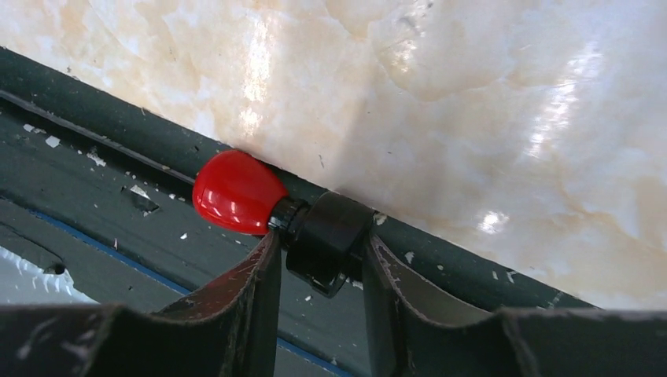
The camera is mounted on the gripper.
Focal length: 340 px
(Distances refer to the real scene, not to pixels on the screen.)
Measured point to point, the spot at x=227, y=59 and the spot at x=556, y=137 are 5.0 in apart.
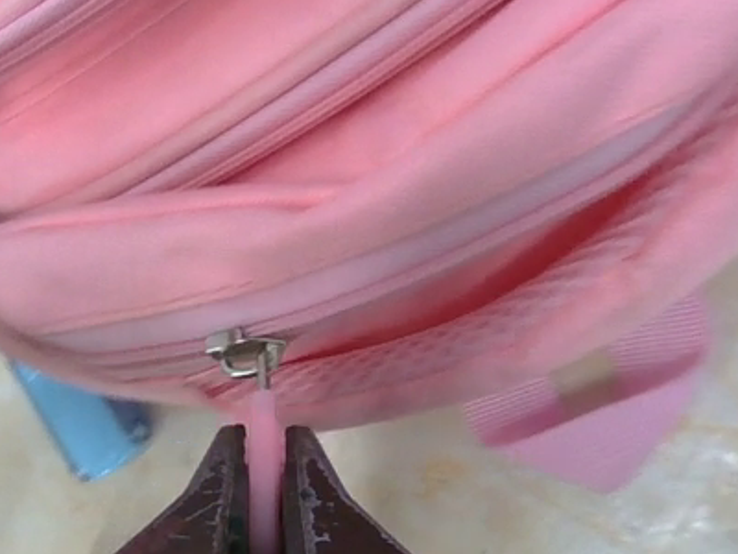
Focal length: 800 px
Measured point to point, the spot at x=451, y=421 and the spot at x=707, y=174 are 3.9 in apart.
